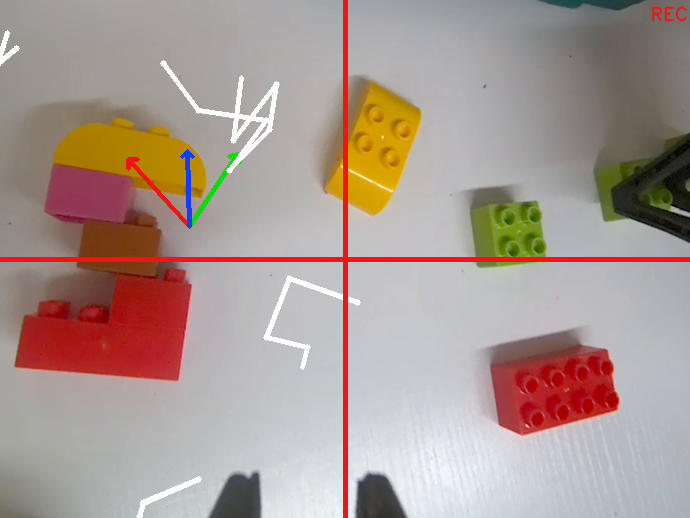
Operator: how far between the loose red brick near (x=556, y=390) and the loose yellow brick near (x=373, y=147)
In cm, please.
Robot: 15.4
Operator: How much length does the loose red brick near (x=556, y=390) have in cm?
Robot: 6.6
